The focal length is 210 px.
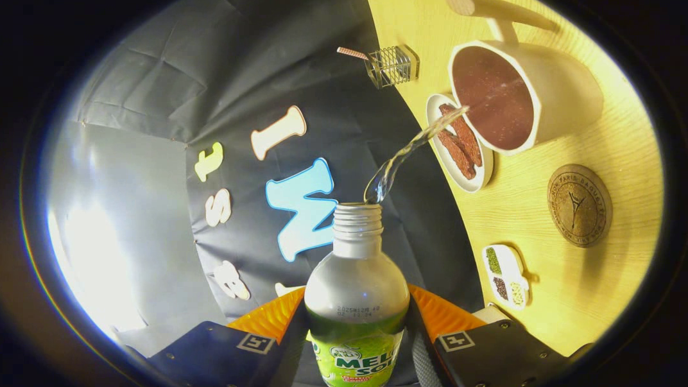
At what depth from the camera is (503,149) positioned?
9.5 cm

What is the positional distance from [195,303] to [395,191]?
1.479m

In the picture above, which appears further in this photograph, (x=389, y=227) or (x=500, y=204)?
(x=389, y=227)

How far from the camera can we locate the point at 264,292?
73.9 cm

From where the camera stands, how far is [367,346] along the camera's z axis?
88 mm

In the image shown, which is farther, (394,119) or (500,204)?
(394,119)

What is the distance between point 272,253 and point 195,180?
0.758m

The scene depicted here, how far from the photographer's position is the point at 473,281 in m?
0.496

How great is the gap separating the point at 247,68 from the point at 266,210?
2.366 ft

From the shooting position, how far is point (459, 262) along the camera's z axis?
52.0 centimetres

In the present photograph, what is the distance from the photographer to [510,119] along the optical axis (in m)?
0.106

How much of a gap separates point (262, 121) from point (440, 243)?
91.3 centimetres

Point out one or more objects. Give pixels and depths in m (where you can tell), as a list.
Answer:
- round brown coaster (579,205)
- oval white snack dish (459,149): 0.304 m
- wire rack (391,65)
- green-labelled bottle (356,310): 0.088 m
- white cup (522,95)

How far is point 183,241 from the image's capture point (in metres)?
1.042

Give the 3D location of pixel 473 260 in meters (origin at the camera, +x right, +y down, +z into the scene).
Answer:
(0.381, 0.226, 0.505)

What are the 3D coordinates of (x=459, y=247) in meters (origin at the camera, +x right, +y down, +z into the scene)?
(0.334, 0.178, 0.528)

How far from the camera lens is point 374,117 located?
0.680 meters

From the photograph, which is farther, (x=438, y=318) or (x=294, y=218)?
(x=294, y=218)
